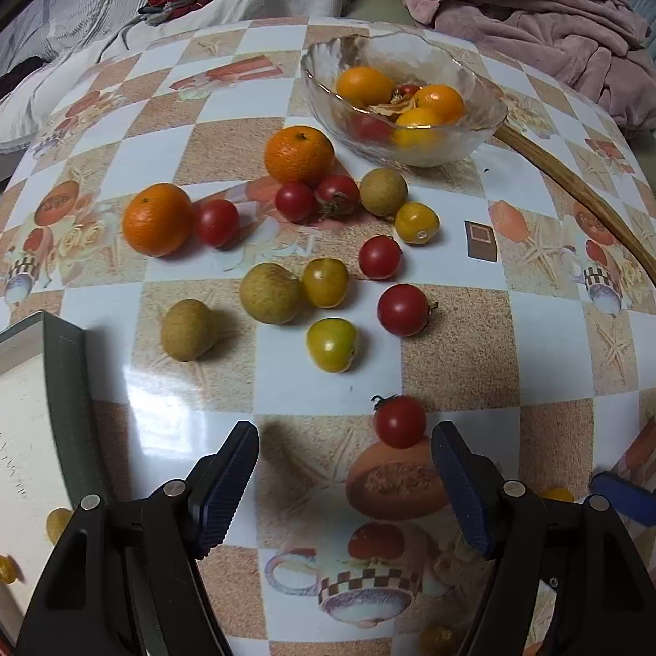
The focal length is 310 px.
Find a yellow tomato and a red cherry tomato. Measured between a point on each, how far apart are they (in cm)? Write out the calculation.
Yellow tomato: pixel (416, 219), depth ≈ 13.9 cm
Red cherry tomato: pixel (379, 256), depth ≈ 13.5 cm
Gap in the image plane ≈ 2.7 cm
Depth gap = 13.9 − 13.5 = 0.4 cm
Distance = √(gap in the image plane² + depth gap²) = √(2.7² + 0.4²) = 2.7 cm
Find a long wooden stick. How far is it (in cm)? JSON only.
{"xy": [550, 165], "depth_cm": 17.8}
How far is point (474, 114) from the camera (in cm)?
15.4
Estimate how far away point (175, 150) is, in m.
0.16
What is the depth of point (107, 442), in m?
0.12
